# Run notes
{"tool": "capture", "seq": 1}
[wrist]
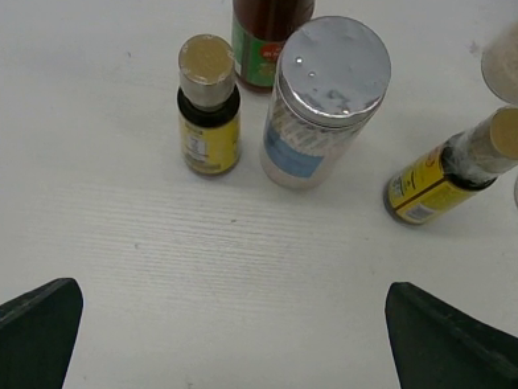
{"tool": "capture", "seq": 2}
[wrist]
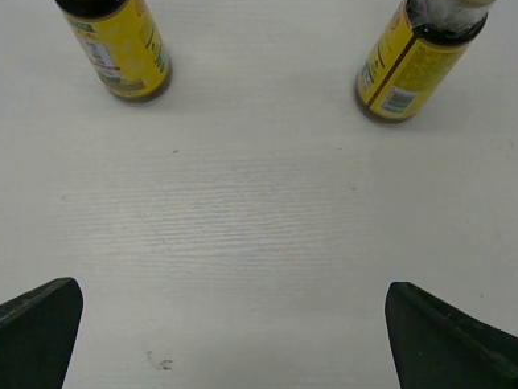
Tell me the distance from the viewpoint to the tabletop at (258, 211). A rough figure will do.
approx. 0.32 metres

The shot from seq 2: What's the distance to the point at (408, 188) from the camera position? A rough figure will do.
approx. 0.32 metres

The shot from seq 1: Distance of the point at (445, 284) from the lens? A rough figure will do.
approx. 0.39 metres

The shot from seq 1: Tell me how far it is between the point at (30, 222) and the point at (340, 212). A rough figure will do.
approx. 0.23 metres

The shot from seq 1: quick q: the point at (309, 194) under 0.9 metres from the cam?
yes

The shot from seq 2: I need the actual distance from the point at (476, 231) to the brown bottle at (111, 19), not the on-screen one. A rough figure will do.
approx. 0.24 metres

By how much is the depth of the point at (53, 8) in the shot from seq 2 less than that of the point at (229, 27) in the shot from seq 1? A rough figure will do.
0.09 metres

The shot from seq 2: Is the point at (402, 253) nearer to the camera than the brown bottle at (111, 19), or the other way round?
the brown bottle at (111, 19)

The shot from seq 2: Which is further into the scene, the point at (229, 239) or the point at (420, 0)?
the point at (229, 239)

